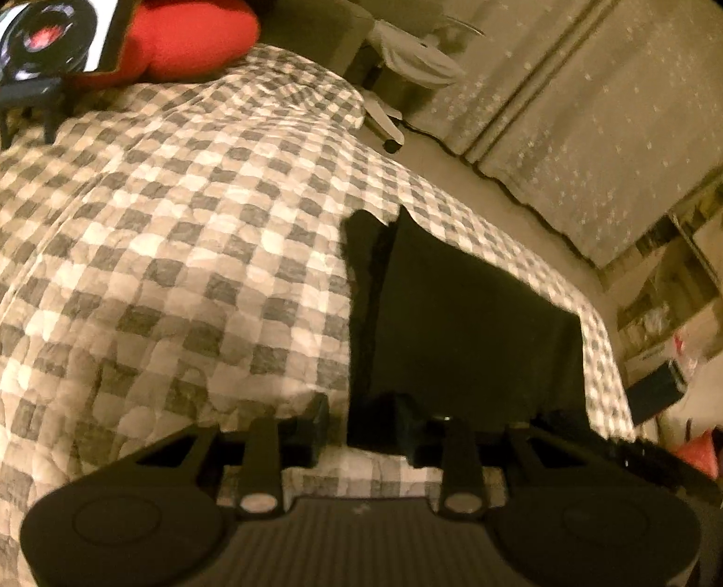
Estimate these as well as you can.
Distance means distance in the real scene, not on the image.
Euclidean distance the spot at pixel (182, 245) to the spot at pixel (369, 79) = 57.4 inches
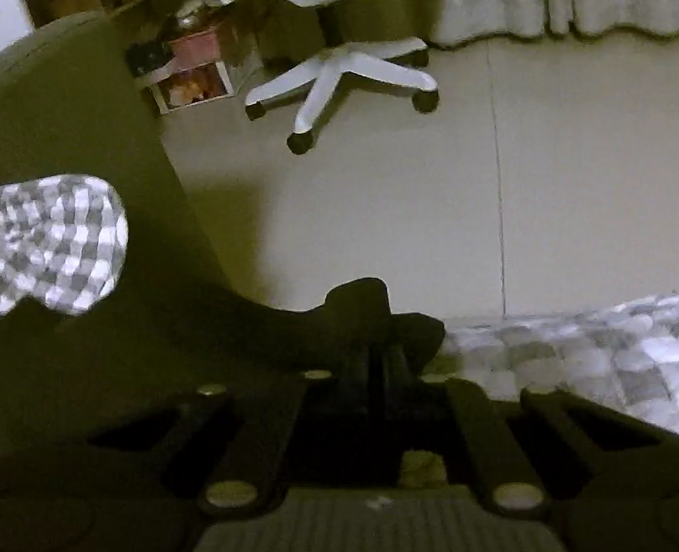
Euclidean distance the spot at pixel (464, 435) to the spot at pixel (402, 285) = 28.5 inches
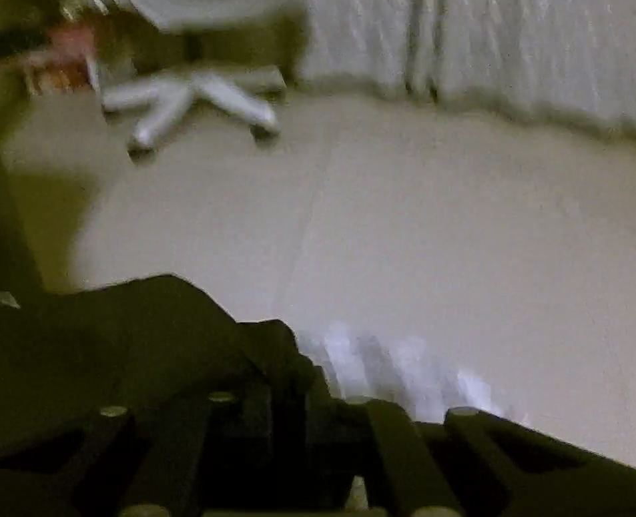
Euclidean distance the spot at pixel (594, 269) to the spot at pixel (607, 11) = 35.4 inches
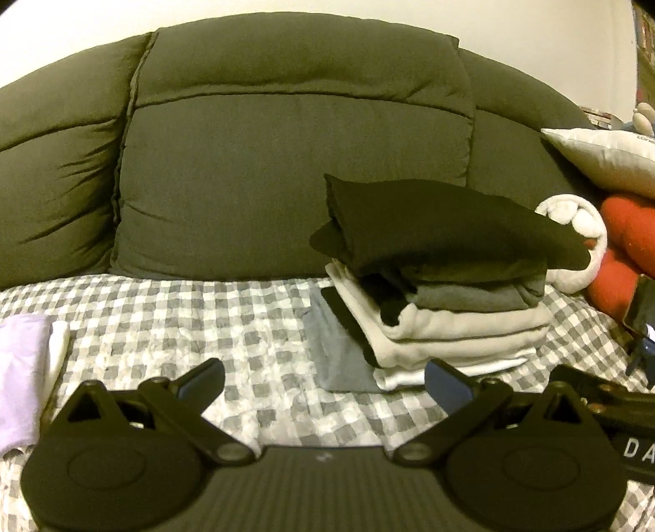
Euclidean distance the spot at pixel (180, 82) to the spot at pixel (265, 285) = 15.4 inches
